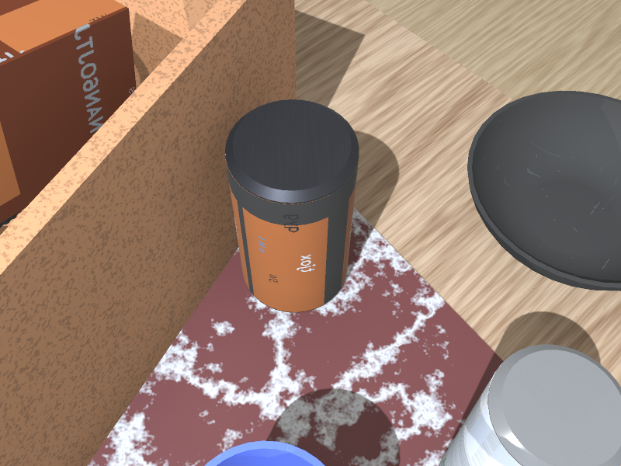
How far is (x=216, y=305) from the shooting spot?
422 millimetres

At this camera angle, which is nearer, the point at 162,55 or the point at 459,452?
the point at 459,452

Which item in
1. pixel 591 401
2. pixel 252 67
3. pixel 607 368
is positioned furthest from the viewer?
pixel 607 368

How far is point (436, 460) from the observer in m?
0.372

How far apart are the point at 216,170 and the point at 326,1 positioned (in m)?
0.280

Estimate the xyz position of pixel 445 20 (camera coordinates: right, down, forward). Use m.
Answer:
(0.289, -0.456, 1.474)

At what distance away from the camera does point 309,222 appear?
0.336 m

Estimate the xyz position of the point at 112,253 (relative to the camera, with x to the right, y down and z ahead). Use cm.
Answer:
(-8.7, 0.9, 30.2)

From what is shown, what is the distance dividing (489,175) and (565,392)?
0.229m

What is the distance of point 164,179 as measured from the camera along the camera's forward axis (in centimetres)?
31.8

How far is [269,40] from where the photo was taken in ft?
1.182

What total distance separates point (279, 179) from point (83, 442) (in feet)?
0.560

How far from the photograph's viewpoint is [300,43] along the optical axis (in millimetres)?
555

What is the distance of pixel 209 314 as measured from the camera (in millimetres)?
419

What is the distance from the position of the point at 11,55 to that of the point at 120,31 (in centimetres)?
5.1

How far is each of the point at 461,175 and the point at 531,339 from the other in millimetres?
127

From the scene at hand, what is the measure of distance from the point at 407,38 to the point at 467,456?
370 mm

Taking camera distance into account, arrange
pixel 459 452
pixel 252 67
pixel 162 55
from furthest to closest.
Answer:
1. pixel 162 55
2. pixel 252 67
3. pixel 459 452

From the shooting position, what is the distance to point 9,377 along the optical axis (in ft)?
0.883

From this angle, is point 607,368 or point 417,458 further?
point 607,368

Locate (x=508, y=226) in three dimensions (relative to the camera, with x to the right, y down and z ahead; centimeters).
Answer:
(13.0, -0.4, 45.0)

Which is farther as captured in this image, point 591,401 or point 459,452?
point 459,452

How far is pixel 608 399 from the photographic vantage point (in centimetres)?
25.3
